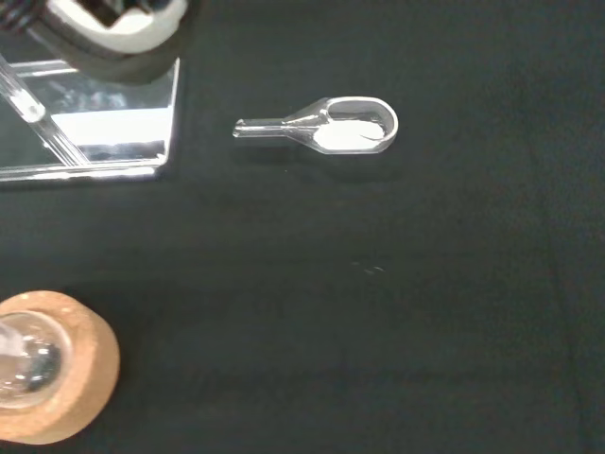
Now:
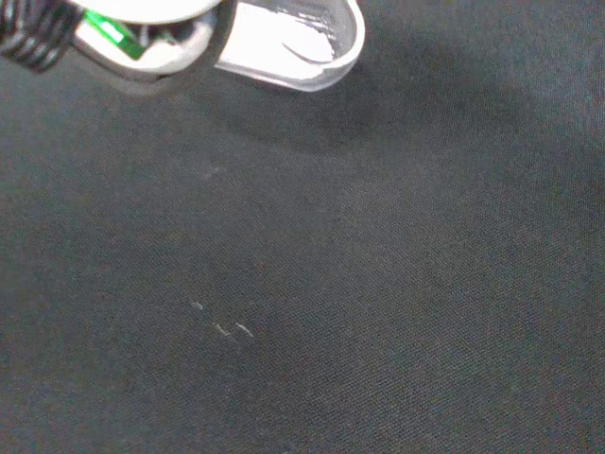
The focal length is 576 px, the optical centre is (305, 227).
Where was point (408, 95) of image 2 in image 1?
[425, 140]
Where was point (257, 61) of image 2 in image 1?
[348, 145]
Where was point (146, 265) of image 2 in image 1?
[325, 251]
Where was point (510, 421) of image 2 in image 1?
[515, 278]
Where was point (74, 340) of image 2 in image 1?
[304, 290]
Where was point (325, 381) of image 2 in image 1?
[422, 281]
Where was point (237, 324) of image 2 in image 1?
[375, 267]
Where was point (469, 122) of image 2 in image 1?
[460, 145]
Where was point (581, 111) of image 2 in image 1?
[517, 124]
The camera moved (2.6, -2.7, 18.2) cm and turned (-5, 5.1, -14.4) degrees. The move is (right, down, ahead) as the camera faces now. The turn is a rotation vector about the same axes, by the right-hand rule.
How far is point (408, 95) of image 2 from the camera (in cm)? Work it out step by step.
In image 1: (425, 140)
Lens distortion: small
With the camera's turn undone = (425, 140) rotated by (5, -5.1, 14.4) degrees = (398, 117)
Disparity in y = 117 − 95 = 22 px
Pixels from centre = 117 − 227 = -110 px
Depth = (focal length × move down − pixels from centre × move ahead) ÷ disparity = (576 × (-2.7) − (-110) × 18.2) ÷ 22 = (-1555.2 − (-2002)) ÷ 22 = 446.8 ÷ 22 = 20.3 cm
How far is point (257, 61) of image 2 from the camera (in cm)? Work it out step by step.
In image 1: (348, 145)
Lens distortion: small
With the camera's turn undone = (348, 145) rotated by (5, -5.1, 14.4) degrees = (323, 101)
Disparity in x = 323 − 257 = 66 px
Pixels from centre = 323 − 305 = 18 px
Depth = (focal length × move right − pixels from centre × move ahead) ÷ disparity = (576 × 2.6 − 18 × 18.2) ÷ 66 = (1497.6 − 327.6) ÷ 66 = 1170 ÷ 66 = 17.7 cm
